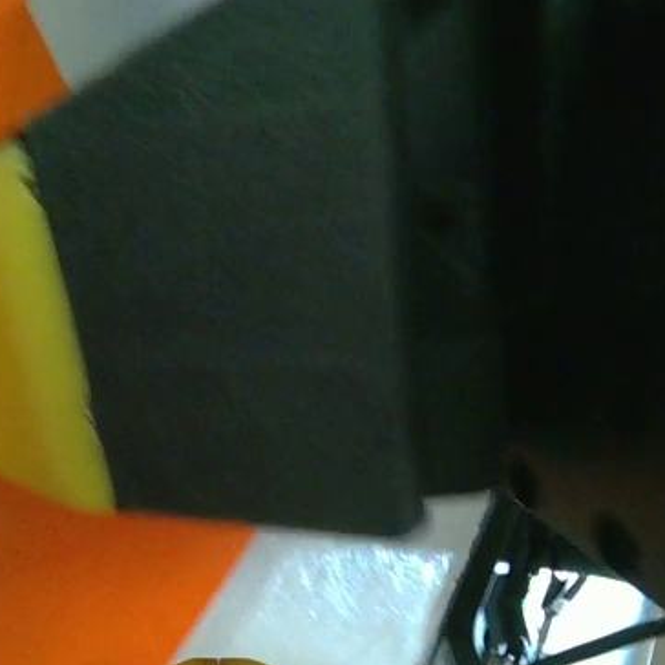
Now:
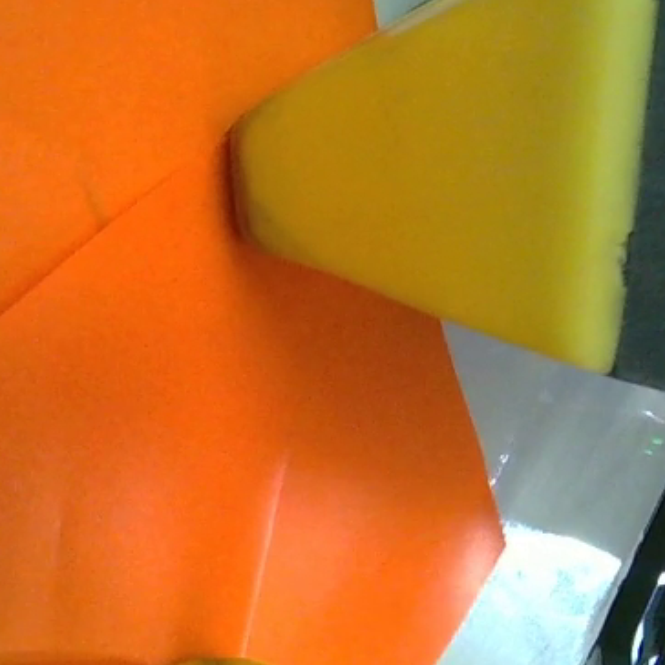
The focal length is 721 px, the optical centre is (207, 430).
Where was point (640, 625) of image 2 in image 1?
[479, 614]
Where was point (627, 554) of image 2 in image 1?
[465, 546]
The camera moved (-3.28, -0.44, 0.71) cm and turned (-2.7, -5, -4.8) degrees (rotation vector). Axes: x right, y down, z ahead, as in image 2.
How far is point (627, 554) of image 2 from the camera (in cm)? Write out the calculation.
Match in image 1: (465, 546)
Lens distortion: small
Without the rotation = (465, 546) rotated by (2.7, 5, 4.8) degrees = (527, 539)
Parallax in x = 527 - 627 = -100 px
Pixels from centre = 527 - 207 = 320 px
Depth = (focal length · move right - pixels from centre · move ahead) / parallax = (721 · (-3.28) - 320 · 0.71) / (-100) = (-2364.88 - 227.2) / (-100) = -2592.08 / (-100) = 25.9 cm
